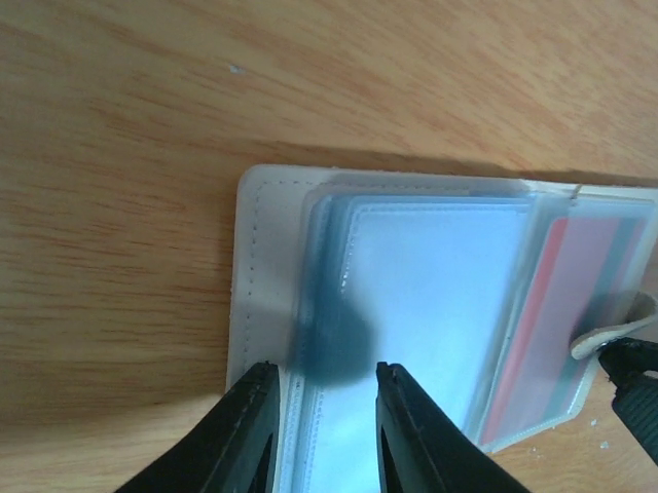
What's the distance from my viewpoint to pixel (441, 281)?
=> Approx. 10.8 centimeters
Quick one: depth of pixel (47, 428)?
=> Approx. 8.2 centimeters
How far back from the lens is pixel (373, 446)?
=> Approx. 12.2 centimeters
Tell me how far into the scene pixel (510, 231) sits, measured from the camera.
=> Approx. 11.3 centimeters
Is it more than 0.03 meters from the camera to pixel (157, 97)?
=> Yep
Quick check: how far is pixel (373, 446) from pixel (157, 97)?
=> Approx. 11.0 centimeters
